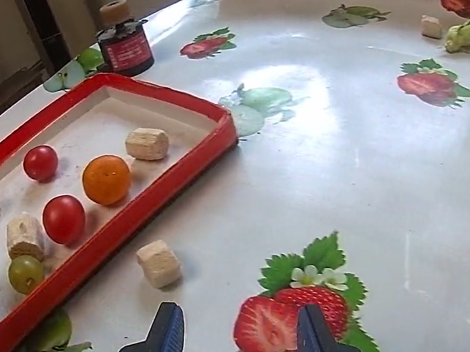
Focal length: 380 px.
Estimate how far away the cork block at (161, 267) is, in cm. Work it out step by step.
True size ≈ 2.6 cm
Endpoints: (149, 243), (171, 285)
Apparent size = √((171 - 149)² + (285 - 243)²) = 47 px
Distance = focal length × true size / apparent size = 380 × 2.6 / 47 = 21.0 cm
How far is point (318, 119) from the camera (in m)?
0.290
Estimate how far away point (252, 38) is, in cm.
42.2
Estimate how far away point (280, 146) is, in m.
0.275
